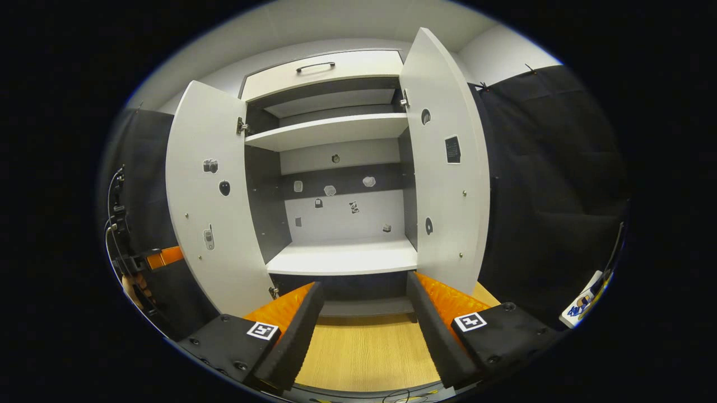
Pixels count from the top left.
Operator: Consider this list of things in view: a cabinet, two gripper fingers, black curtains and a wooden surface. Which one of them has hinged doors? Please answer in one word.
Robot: Cabinet
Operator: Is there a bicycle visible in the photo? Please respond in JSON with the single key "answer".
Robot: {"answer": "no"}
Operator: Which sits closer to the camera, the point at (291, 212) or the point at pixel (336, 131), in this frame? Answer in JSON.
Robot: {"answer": "point at pixel (336, 131)"}
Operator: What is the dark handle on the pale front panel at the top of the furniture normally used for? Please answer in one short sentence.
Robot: It is normally used for pulling the panel open.
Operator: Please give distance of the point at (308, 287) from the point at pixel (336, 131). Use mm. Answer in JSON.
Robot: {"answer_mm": 550}
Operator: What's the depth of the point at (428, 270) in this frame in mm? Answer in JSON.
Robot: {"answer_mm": 398}
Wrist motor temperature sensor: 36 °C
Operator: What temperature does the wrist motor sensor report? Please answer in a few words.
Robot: 36 °C
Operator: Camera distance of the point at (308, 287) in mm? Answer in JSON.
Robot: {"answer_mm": 134}
